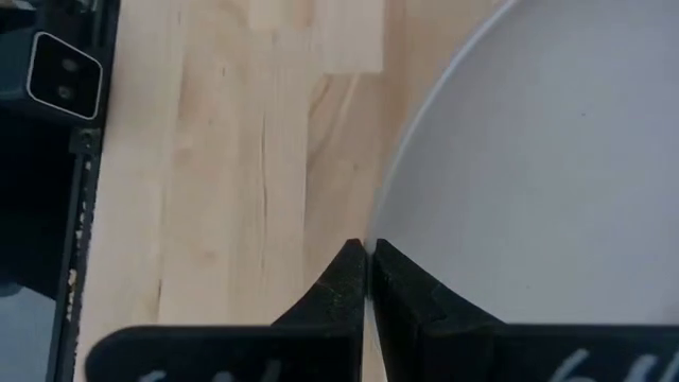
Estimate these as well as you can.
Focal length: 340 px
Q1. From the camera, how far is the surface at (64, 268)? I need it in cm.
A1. 22.7

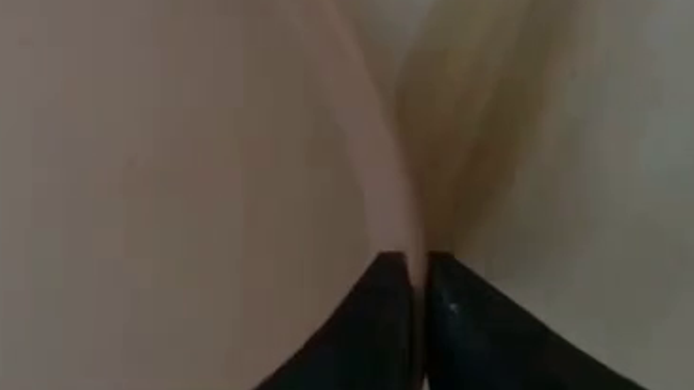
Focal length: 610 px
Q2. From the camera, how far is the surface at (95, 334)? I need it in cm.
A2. 13.3

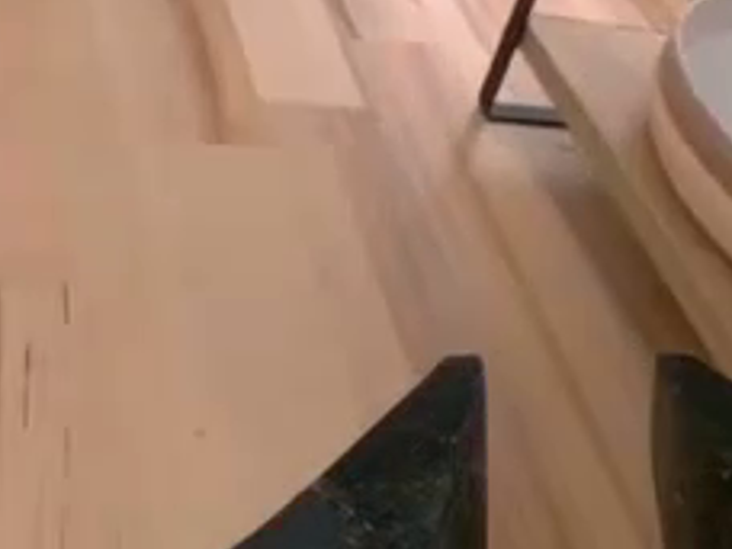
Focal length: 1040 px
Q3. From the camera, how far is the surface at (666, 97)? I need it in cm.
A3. 32.0

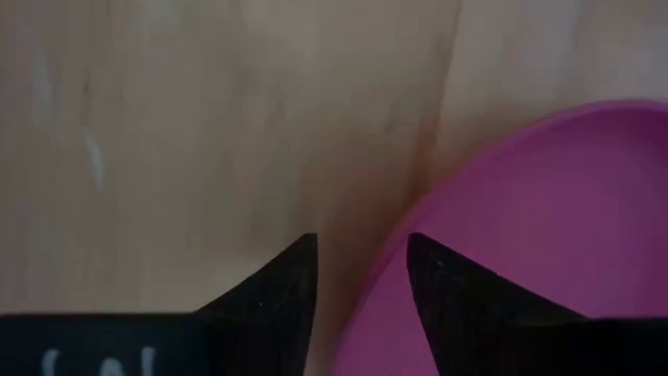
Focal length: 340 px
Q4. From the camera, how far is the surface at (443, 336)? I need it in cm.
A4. 8.0

